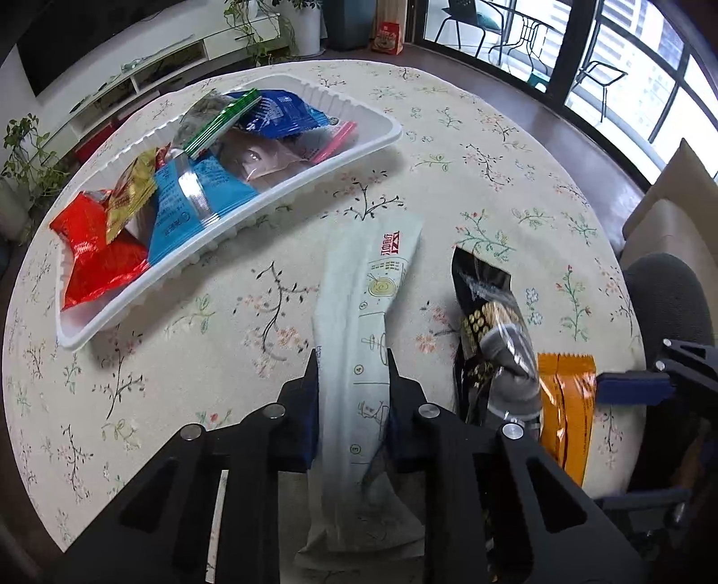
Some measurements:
What's the distance to the spot at pixel 188,87 from the camera position, in mm?

296

Give a pixel on the white ribbed plastic tray, and its distance along the optical axis in mm.

312,175, 145 millimeters

Point to a green-edged packet.

225,121

